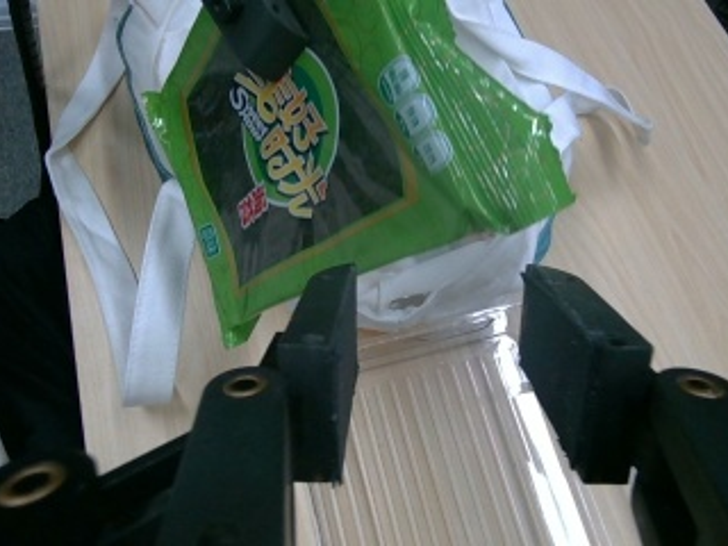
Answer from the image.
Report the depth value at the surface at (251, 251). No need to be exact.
18 cm.

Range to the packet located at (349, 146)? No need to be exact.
14 cm.

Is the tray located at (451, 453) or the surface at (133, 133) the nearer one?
The tray located at (451, 453).

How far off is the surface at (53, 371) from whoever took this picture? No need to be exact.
36 cm.

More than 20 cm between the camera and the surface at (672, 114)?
Yes.

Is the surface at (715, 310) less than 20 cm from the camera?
No.

